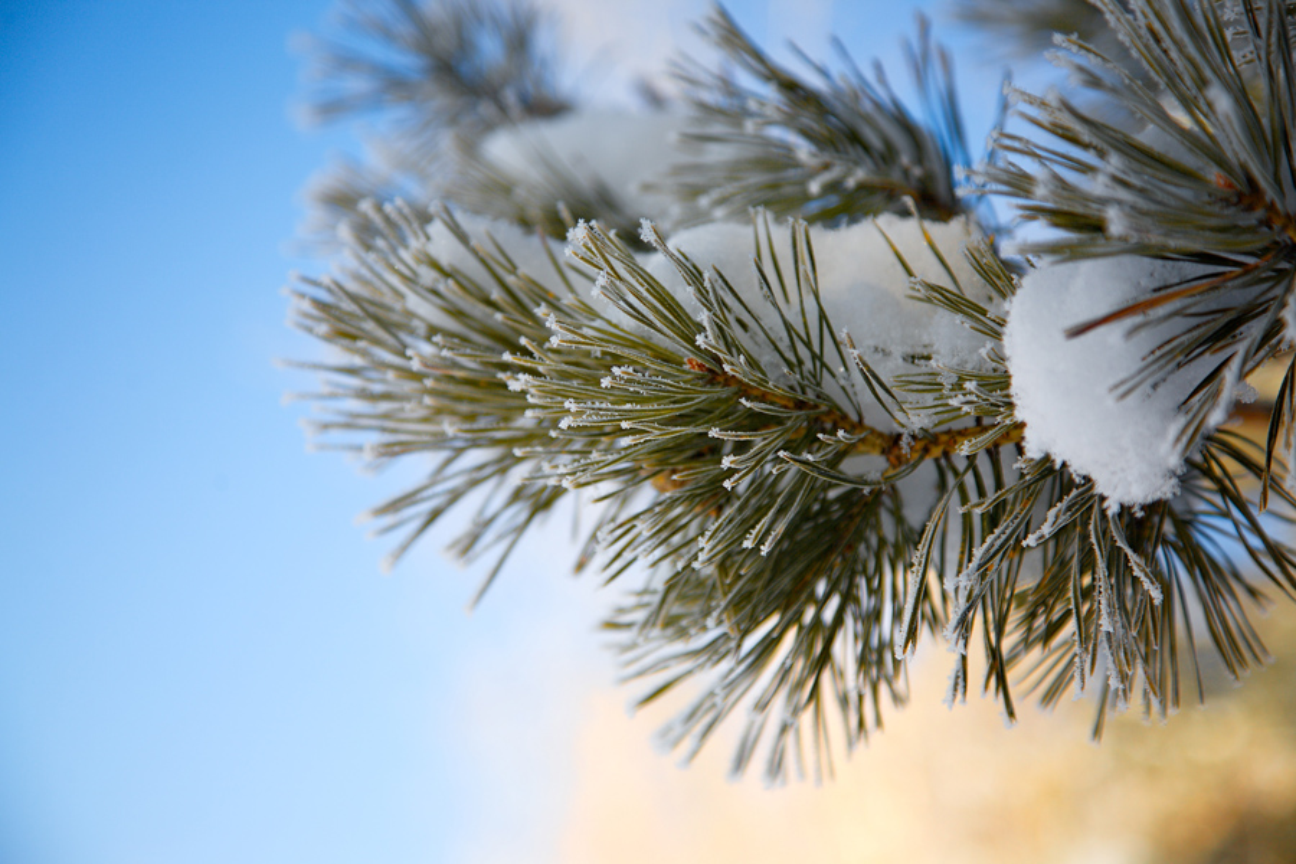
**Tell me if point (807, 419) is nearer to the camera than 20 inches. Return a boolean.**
true

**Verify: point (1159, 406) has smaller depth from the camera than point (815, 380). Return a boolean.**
true

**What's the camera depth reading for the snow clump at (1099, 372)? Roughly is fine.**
Around 7 inches.

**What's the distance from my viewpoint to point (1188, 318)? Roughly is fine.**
About 7 inches from the camera.

